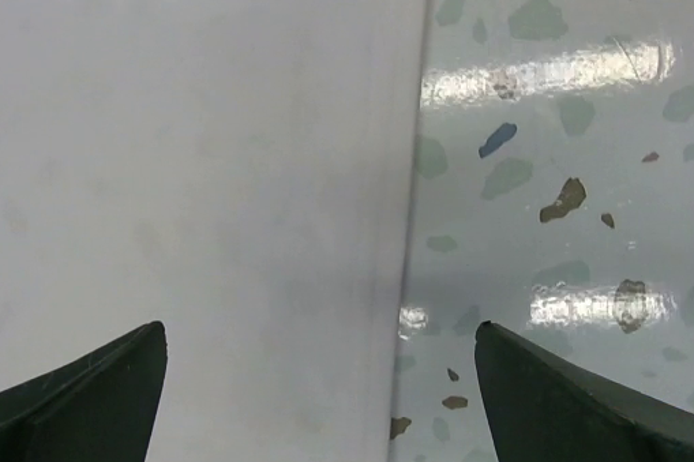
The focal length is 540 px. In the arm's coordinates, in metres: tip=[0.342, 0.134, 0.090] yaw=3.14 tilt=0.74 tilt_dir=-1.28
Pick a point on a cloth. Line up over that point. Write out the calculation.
Cloth: at (124, 147)
Where the gripper would land: (370, 284)
Offset right in the picture ≈ -0.110 m
Offset up in the picture ≈ 0.057 m
Picture right, in the arm's axes = (cos(yaw), sin(yaw)) = (cos(3.14), sin(3.14)) = (-1.000, 0.002)
Picture up, in the arm's axes = (-sin(yaw), cos(yaw)) = (-0.002, -1.000)
Move = offset right · picture right + offset up · picture up = -0.110 · (-1.000, 0.002) + 0.057 · (-0.002, -1.000) = (0.110, -0.057) m
Goal = tip + move = (0.342, 0.134) + (0.110, -0.057) = (0.452, 0.077) m
Length of the move = √(0.110² + (-0.057)²) = 0.124 m
Lined up already (within 0.02 m)? 0.124 ≥ 0.02, so no
